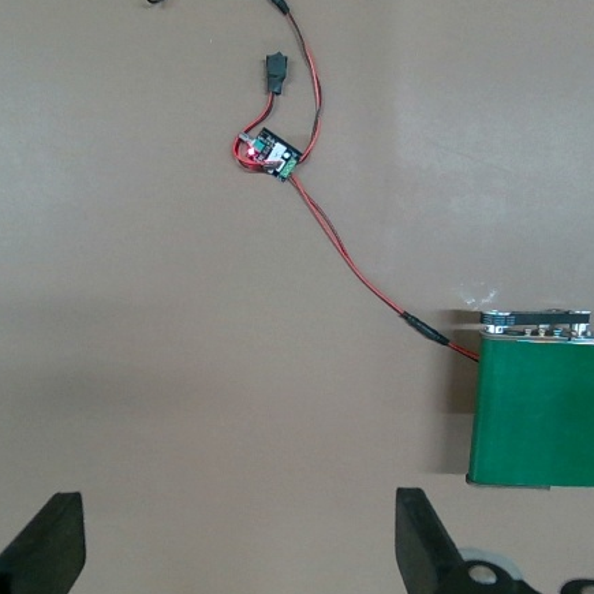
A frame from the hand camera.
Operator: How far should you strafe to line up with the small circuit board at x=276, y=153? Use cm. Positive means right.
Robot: 1.0
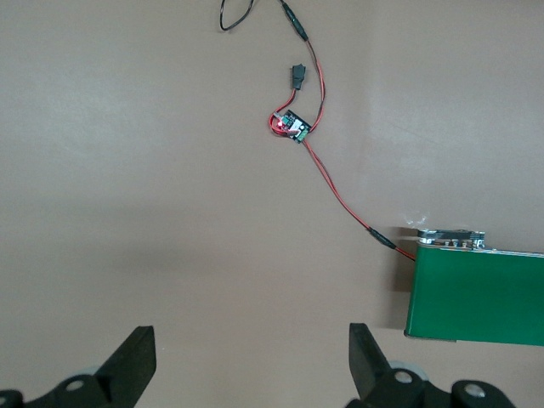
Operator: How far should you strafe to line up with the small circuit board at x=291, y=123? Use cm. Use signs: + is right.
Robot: 3.8
